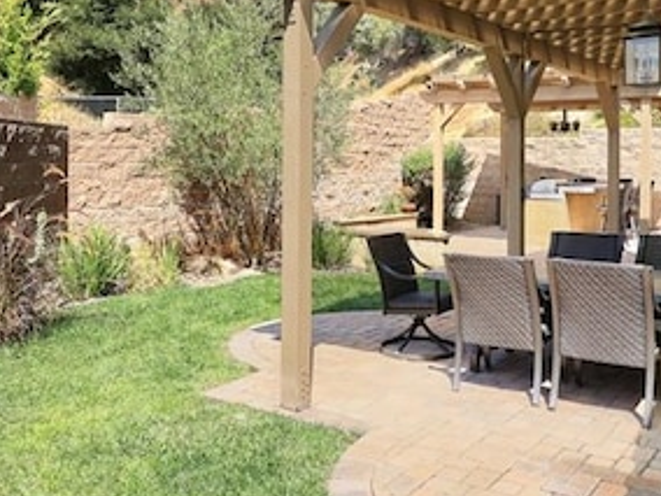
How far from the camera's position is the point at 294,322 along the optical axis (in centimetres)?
486

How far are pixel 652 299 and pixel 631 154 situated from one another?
1432 centimetres

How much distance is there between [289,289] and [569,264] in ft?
5.63

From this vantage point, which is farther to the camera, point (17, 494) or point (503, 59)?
point (503, 59)

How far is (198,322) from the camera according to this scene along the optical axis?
23.4 ft

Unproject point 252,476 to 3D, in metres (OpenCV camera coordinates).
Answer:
(-0.37, 1.09, 3.84)

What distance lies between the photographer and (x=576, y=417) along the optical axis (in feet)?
15.0

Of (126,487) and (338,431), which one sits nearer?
(126,487)

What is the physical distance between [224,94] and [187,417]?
6.10m

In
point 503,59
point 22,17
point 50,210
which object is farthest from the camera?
point 22,17

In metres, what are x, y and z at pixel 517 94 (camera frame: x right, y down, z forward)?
(1.93, -1.59, 7.66)

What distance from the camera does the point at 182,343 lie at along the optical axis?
6397mm

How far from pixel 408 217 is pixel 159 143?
5.25 meters

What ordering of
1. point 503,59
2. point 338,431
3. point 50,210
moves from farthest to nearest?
point 50,210 > point 503,59 > point 338,431

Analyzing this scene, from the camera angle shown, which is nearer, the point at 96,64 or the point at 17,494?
the point at 17,494

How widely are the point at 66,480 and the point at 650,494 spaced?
2.73 m

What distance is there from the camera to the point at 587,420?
454cm

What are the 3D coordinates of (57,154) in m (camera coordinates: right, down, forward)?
(-3.25, -1.13, 9.11)

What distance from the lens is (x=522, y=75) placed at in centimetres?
788

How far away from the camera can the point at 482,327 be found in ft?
16.5

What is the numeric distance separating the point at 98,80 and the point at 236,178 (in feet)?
60.8

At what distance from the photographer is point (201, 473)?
3858 millimetres

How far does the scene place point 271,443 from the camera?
167 inches
